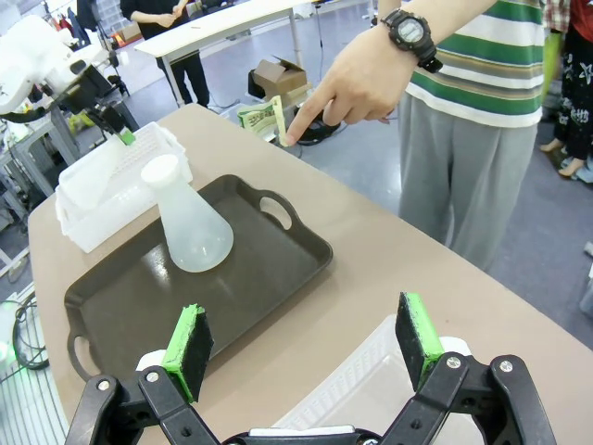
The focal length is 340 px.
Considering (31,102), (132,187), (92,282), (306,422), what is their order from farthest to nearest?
(31,102) → (132,187) → (92,282) → (306,422)

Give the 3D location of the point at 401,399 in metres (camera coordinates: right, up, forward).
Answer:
(0.117, -0.191, 0.336)

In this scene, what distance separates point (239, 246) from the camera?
20.49 inches

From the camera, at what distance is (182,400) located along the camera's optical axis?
0.08 metres

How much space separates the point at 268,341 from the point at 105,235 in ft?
1.30

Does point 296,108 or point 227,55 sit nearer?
point 296,108

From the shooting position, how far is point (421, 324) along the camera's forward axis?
11.0cm

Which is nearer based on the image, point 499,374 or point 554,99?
point 499,374

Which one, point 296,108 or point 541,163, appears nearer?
point 541,163

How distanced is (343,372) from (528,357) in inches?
9.53

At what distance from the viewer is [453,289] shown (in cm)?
41.0

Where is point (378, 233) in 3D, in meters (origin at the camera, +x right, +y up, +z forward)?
(0.120, -0.005, 0.493)

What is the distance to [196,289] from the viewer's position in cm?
47.8

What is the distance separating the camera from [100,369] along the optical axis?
1.332 feet

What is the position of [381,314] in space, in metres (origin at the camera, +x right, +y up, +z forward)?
(0.106, -0.107, 0.409)

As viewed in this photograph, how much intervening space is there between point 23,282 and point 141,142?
80.67 inches

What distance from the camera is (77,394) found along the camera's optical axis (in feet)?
1.26

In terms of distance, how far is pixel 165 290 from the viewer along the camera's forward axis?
19.17 inches

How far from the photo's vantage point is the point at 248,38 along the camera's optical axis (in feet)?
13.45

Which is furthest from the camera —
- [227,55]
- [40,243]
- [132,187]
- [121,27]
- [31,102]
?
[121,27]

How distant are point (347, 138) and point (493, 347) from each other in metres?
1.94

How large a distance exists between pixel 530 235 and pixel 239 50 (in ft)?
12.50

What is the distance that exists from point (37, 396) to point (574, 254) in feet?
7.11
